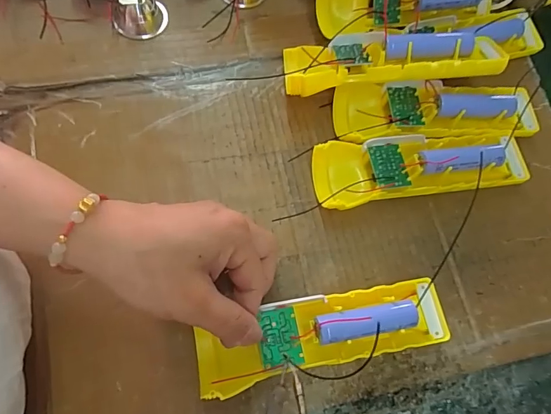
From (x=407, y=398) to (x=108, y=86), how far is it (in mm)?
313

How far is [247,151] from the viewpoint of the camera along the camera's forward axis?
321 mm

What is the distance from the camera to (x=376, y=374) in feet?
0.881

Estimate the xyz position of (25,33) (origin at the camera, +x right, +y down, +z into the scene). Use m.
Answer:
(-0.194, -0.134, 0.321)

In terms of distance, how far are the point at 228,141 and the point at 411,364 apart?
206 mm

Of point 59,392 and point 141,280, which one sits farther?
point 59,392

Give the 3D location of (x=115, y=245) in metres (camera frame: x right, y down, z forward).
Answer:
(-0.076, 0.018, 0.195)

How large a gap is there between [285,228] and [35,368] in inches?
7.35

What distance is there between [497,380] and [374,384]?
0.082m

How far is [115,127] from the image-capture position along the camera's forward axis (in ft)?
1.053

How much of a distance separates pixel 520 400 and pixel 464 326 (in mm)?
56

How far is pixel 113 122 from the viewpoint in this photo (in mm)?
322

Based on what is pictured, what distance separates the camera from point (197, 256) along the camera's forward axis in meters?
0.210

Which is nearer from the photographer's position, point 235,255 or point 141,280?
point 141,280

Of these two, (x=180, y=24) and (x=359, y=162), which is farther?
(x=180, y=24)

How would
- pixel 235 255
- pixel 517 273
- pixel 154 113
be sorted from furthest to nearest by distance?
pixel 154 113, pixel 517 273, pixel 235 255

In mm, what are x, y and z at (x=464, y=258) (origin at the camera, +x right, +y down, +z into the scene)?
(135, 37, 295)

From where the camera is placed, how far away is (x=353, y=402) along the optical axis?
0.868 feet

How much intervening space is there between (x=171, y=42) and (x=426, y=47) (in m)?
0.197

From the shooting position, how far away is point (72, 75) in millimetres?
318

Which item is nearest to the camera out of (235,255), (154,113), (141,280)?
(141,280)

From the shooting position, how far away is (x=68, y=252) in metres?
0.194

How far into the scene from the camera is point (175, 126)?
324mm
